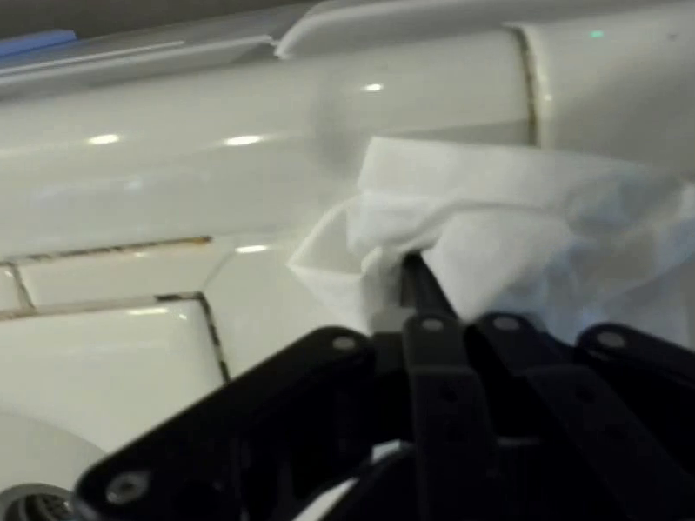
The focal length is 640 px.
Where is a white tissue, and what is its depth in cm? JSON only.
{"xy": [551, 234], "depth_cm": 14.8}
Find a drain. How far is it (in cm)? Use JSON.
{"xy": [30, 505], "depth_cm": 53.5}
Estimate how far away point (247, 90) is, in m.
0.161
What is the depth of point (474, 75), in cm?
15.2
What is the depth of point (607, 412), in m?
0.093
